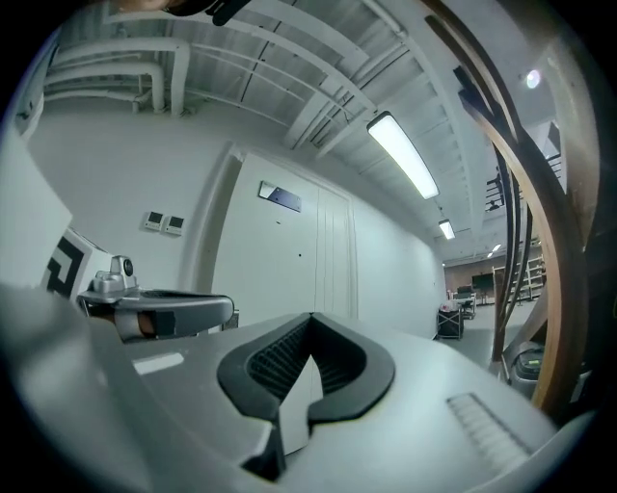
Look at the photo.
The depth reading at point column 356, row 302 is 40.6 inches.
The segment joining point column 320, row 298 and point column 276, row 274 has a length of 13.0 inches.
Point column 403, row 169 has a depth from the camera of 40.8 inches.
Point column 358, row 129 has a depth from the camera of 41.2 inches.
